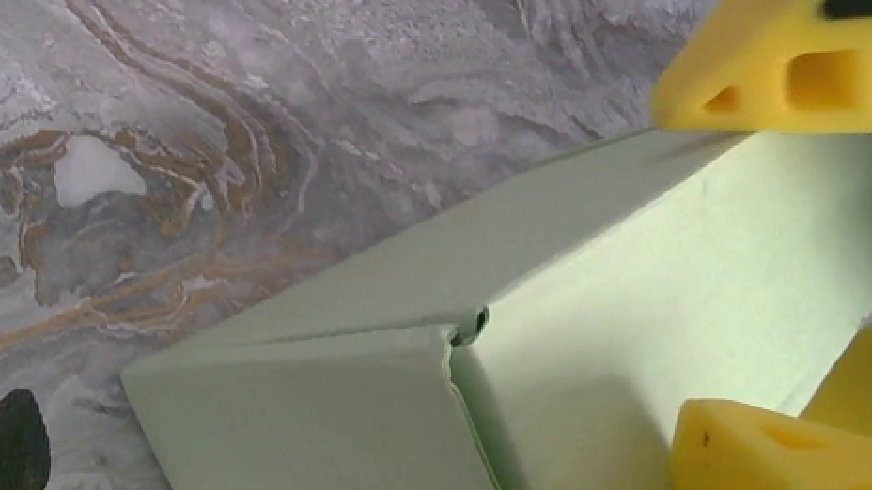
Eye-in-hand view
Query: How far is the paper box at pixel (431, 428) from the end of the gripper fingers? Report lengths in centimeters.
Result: ~1.3 centimeters
